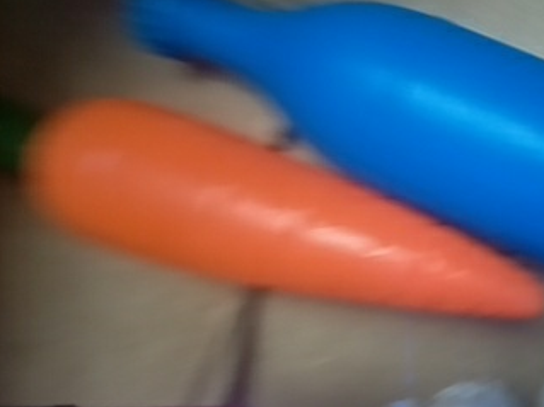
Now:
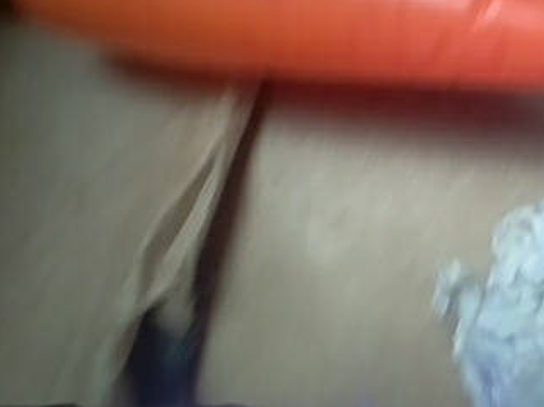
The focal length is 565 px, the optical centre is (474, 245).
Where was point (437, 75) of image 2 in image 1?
[399, 305]
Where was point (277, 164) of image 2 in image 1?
[282, 322]
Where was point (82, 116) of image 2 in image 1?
[124, 276]
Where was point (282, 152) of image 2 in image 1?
[285, 313]
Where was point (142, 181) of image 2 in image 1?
[177, 332]
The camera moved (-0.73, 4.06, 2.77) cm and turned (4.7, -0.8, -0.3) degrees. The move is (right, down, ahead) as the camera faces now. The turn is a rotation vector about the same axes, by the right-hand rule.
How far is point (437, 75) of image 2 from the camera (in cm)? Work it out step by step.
Same point in image 1: (399, 305)
Lens distortion: small
With the camera's turn undone = (399, 305) rotated by (-4.7, 0.8, 0.3) degrees = (406, 352)
Parallax in y = 352 - 75 = 277 px
Pixels from centre = 352 - 245 = 107 px
Depth = (focal length × move down - pixels from centre × move ahead) / parallax = (565 × 4.06 - 107 × 2.77) / 277 = (2293.9 - 296.39) / 277 = 1997.51 / 277 = 7.2 cm
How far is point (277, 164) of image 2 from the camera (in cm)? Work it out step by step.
Same point in image 1: (282, 322)
Lens distortion: small
With the camera's turn undone = (282, 322) rotated by (-4.7, 0.8, 0.3) degrees = (288, 368)
Parallax in y = 368 - 164 = 204 px
Pixels from centre = 368 - 245 = 123 px
Depth = (focal length × move down - pixels from centre × move ahead) / parallax = (565 × 4.06 - 123 × 2.77) / 204 = (2293.9 - 340.71) / 204 = 1953.19 / 204 = 9.6 cm
